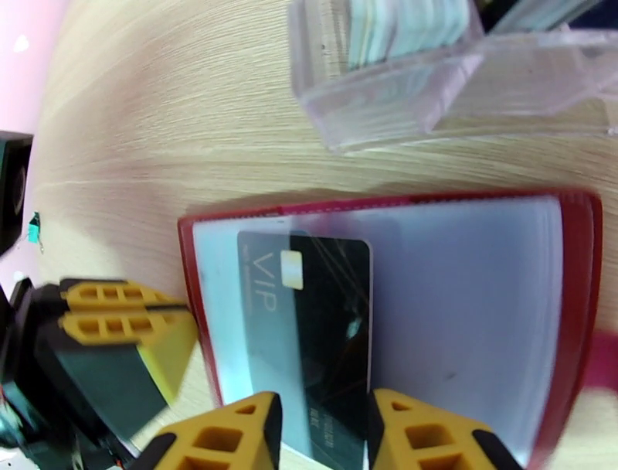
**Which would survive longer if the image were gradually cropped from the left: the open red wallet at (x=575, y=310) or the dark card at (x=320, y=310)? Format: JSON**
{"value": "the open red wallet"}

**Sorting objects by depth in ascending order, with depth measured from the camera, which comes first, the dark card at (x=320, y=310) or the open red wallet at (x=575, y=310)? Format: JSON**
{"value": "the open red wallet"}

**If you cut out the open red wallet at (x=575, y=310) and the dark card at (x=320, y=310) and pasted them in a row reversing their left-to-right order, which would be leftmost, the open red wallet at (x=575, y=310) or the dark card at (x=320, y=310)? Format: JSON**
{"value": "the open red wallet"}

